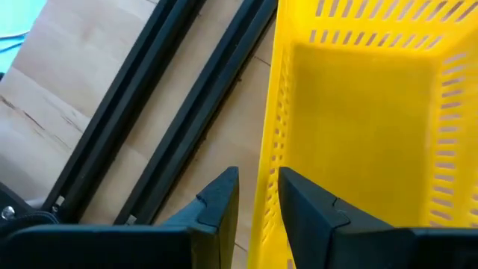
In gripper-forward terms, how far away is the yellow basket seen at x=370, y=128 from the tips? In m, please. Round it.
roughly 0.06 metres
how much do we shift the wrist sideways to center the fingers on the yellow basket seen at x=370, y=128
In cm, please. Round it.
right 8 centimetres
